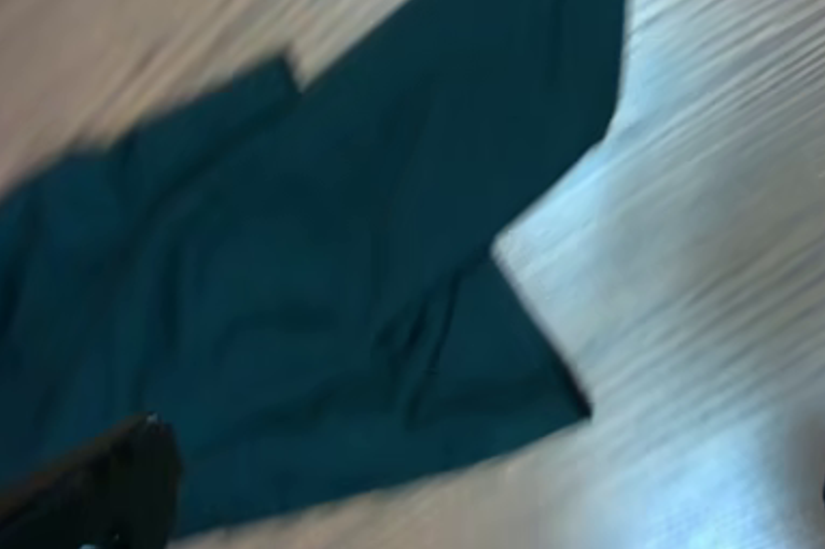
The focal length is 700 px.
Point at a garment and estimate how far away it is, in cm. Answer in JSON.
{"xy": [270, 291], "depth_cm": 42.3}
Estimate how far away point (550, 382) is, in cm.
39.2
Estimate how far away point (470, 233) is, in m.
0.394
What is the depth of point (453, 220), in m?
0.394
